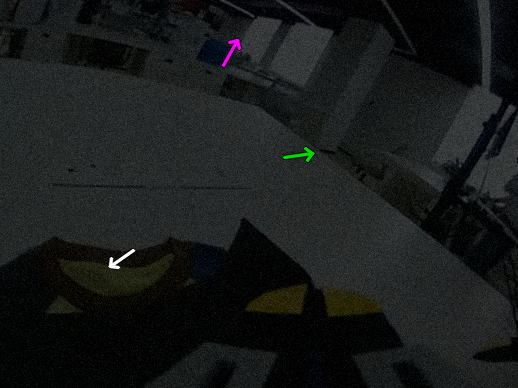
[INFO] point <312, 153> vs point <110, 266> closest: point <110, 266>
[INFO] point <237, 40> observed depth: 6.05m
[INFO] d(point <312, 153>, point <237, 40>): 6.77m
